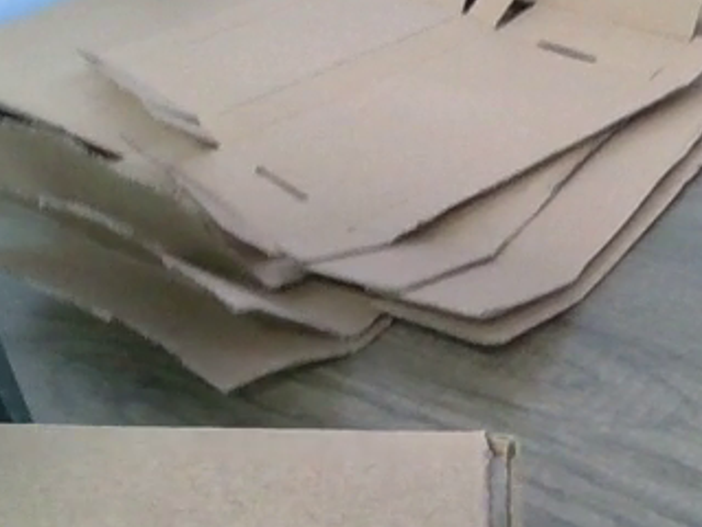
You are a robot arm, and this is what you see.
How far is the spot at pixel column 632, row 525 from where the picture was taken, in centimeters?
The spot at pixel column 632, row 525 sits about 23.6 centimeters away.
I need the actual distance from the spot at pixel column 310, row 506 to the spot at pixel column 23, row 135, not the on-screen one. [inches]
Estimated: 13.0 inches.
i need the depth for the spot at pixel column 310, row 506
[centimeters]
The depth is 7.6 centimeters.
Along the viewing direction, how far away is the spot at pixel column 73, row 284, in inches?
14.0 inches or so.
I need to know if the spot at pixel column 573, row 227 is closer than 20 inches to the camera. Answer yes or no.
Yes.
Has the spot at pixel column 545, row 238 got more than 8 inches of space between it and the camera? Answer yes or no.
Yes.
